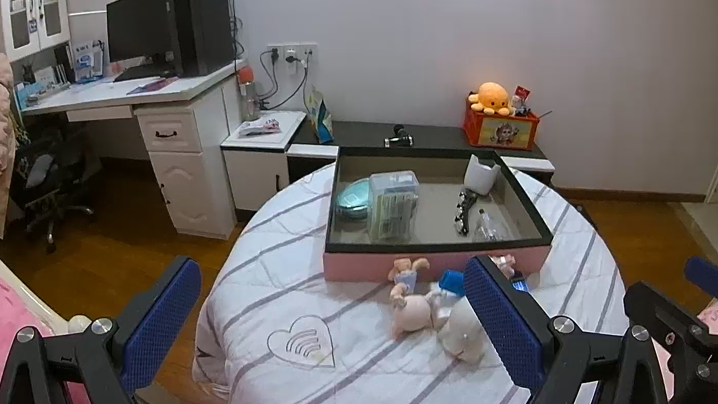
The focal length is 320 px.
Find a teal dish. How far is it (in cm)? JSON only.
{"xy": [352, 202], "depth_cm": 43.6}
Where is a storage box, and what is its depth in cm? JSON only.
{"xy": [355, 258], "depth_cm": 33.7}
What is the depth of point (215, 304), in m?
0.338
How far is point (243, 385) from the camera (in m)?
0.248
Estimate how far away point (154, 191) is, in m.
1.788
